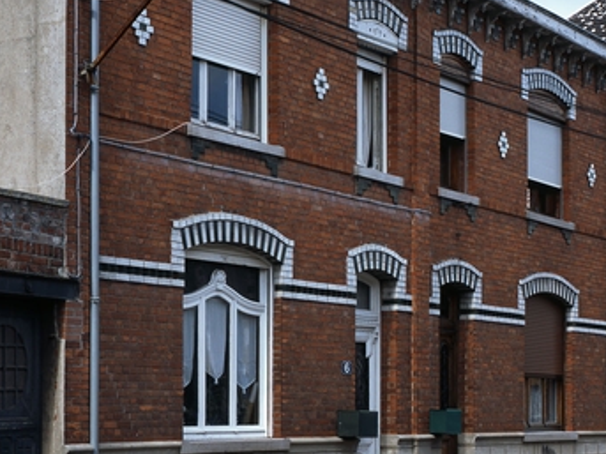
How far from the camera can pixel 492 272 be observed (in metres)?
23.2

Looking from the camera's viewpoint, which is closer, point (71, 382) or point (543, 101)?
point (71, 382)

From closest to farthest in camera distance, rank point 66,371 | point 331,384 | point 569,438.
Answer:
1. point 66,371
2. point 331,384
3. point 569,438

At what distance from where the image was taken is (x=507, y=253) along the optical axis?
23758 mm

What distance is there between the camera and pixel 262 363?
18198mm

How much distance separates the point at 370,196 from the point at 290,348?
8.76ft

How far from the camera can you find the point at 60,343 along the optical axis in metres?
14.9

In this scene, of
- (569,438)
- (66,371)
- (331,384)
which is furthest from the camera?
(569,438)

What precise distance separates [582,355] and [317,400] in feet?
27.0

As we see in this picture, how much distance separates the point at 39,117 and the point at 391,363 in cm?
709

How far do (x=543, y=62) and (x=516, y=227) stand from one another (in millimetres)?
2791

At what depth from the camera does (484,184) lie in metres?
23.1

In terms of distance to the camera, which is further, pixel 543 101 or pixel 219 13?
pixel 543 101

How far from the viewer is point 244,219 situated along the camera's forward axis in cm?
1745

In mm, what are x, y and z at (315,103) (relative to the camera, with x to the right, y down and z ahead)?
(145, -1445, 18906)

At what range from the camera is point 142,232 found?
16.0 m

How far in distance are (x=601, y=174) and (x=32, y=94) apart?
46.4 feet

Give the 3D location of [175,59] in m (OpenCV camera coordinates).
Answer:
(-1.31, -1.73, 16.59)

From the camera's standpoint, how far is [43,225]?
48.3 feet

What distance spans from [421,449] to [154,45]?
23.8 ft

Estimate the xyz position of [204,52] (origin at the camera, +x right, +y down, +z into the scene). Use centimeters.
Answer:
(-105, -187, 1719)

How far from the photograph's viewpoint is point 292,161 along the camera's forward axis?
1842 centimetres

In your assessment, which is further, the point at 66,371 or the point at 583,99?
the point at 583,99
